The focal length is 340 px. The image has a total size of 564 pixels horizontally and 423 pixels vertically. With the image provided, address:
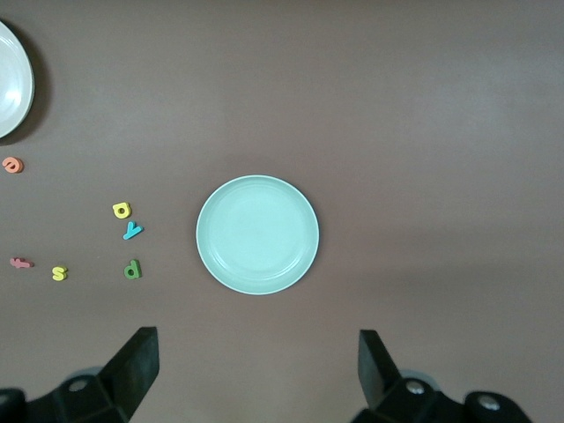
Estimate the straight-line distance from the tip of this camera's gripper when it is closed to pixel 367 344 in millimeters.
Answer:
54

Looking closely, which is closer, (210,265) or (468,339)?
(210,265)

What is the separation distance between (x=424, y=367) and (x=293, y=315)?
257mm

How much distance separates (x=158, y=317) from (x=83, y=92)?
0.40 metres

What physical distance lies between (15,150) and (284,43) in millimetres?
471

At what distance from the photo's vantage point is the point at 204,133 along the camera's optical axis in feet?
1.81

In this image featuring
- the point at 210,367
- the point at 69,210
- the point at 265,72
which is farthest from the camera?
the point at 210,367

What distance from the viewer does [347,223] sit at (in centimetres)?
57.2

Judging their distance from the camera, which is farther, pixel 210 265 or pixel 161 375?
pixel 161 375

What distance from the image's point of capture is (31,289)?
59.3 centimetres

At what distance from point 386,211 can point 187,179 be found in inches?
13.18

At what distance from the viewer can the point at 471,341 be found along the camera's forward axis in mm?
603

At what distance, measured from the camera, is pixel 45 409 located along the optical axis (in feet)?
0.32

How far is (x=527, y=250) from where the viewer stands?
57.8cm

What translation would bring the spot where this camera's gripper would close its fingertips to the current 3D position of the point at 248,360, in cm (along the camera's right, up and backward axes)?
(-5.4, -20.7, -44.8)

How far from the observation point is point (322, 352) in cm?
60.8

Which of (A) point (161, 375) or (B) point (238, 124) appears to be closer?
(B) point (238, 124)

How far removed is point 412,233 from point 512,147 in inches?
8.35

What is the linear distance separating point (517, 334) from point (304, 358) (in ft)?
1.25

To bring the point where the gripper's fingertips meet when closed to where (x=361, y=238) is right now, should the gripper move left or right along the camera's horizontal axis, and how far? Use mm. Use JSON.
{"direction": "right", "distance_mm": 142}

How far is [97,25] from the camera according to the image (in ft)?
1.72

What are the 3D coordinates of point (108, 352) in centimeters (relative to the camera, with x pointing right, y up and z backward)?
(-31.7, -25.2, -61.1)

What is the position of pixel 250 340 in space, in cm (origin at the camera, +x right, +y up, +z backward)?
(-6.0, -22.8, -60.6)

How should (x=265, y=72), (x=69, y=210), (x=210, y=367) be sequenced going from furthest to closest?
1. (x=210, y=367)
2. (x=69, y=210)
3. (x=265, y=72)

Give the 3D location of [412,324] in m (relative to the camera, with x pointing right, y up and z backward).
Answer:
(0.227, -0.198, -0.599)

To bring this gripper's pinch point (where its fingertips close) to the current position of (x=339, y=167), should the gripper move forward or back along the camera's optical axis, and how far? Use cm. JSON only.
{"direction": "forward", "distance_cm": 39.4}

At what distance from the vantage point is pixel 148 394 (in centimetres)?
62.4
